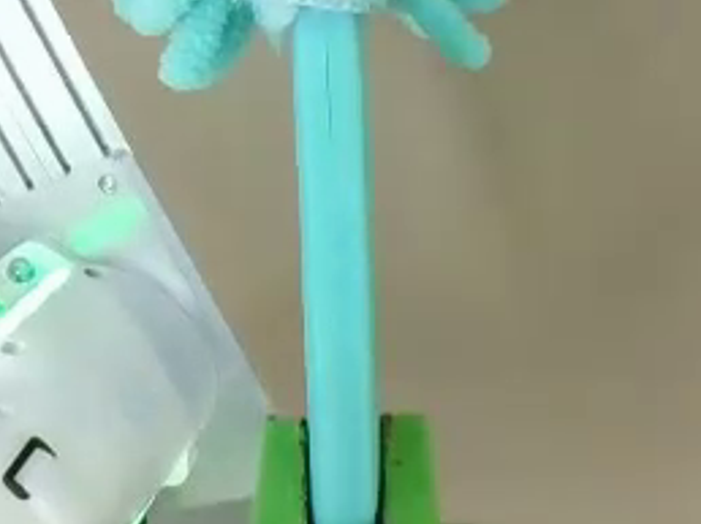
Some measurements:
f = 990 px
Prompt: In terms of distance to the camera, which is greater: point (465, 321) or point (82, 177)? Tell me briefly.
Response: It's point (82, 177).

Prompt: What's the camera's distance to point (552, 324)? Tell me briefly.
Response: Roughly 362 mm.

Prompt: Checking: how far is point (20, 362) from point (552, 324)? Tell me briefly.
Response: Roughly 259 mm.

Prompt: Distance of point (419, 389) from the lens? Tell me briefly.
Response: 395 mm.

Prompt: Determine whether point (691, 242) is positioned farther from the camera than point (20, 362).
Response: no

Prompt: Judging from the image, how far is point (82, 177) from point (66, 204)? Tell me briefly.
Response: That's roughly 21 mm.

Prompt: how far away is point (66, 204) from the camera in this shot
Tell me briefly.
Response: About 492 mm.

